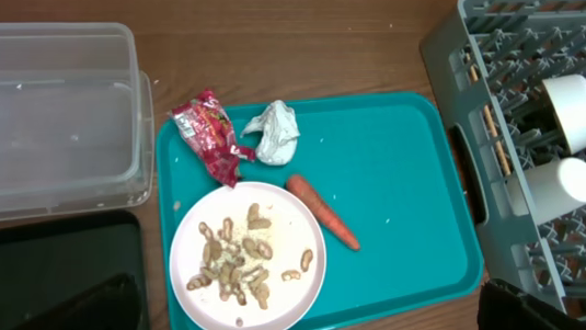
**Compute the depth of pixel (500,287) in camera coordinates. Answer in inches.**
That's 3.3 inches.

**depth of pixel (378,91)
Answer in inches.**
The depth is 21.8 inches.

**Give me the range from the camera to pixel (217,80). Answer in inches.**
20.4 inches or so.

